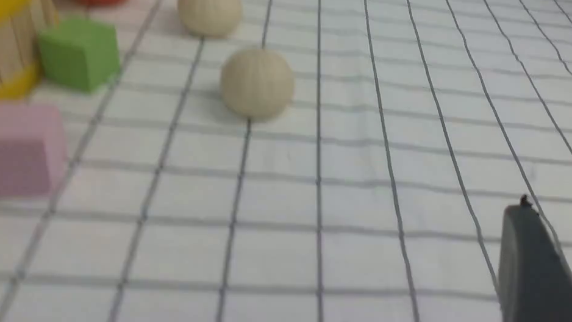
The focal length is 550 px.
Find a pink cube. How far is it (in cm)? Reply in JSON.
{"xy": [17, 148], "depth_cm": 29.0}
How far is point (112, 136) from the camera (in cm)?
35.6
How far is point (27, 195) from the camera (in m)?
0.306
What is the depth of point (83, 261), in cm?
28.0
